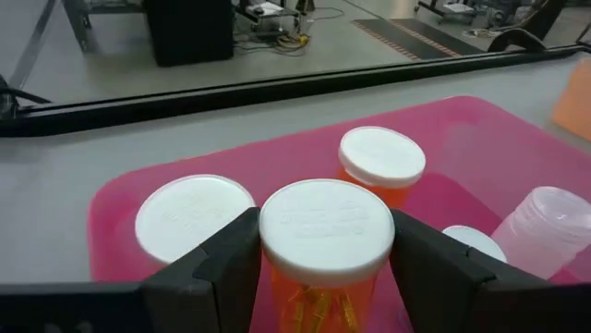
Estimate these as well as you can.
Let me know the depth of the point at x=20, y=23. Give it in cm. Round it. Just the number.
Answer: 250
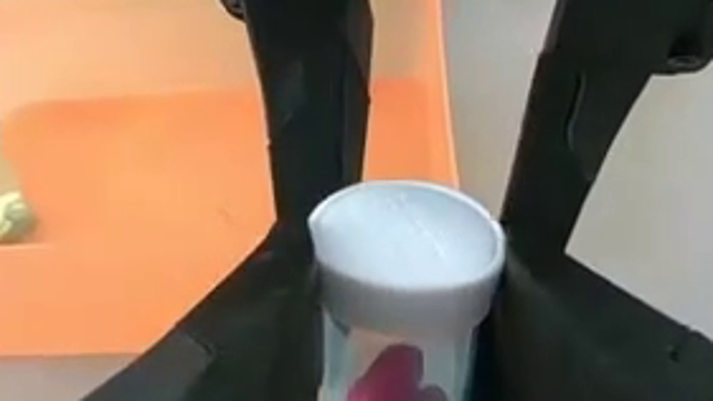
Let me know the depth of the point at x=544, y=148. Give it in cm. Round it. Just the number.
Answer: 12
